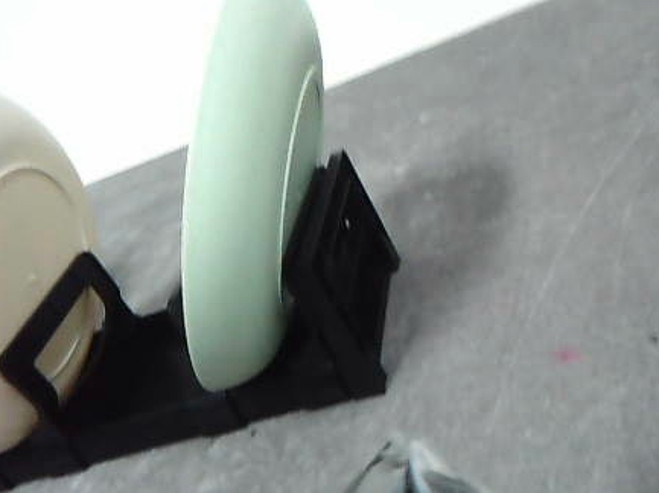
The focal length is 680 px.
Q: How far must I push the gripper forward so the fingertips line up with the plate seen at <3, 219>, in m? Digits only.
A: 0.226
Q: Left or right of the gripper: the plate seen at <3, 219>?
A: left
